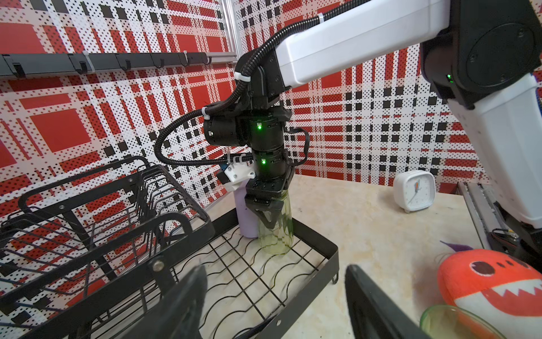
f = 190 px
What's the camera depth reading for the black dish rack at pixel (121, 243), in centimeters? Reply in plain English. That's 14.2 centimetres.
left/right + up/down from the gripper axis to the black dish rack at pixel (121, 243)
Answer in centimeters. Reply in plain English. The sideways and vertical offset from the gripper's axis to the black dish rack at pixel (121, 243) is 11.4 centimetres to the left and 2.3 centimetres down.
